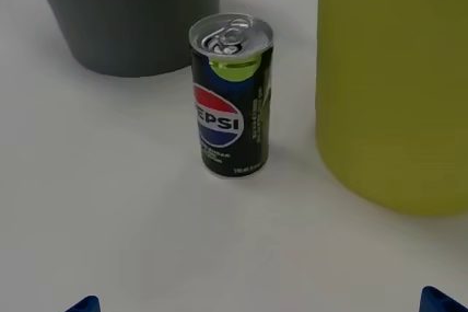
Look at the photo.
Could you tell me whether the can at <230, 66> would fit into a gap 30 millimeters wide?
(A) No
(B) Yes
(A)
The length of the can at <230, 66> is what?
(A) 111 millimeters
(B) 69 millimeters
(A)
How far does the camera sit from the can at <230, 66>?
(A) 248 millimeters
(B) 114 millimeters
(A)
